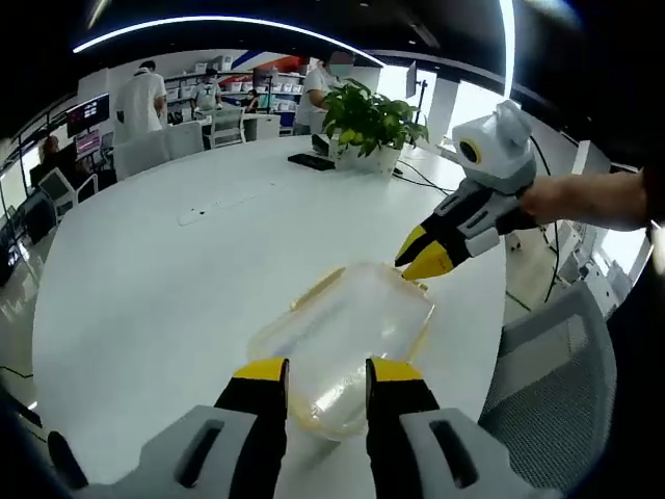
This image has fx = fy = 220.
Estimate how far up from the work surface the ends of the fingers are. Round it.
11 centimetres
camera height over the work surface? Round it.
23 centimetres
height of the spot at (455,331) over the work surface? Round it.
0 centimetres
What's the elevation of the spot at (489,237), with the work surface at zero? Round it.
16 centimetres
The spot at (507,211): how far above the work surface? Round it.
19 centimetres
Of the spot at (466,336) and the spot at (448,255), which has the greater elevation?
the spot at (448,255)
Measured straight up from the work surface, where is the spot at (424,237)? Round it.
12 centimetres
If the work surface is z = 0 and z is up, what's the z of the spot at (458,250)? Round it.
14 centimetres
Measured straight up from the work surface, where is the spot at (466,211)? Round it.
16 centimetres
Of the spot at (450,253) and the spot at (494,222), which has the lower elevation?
the spot at (450,253)
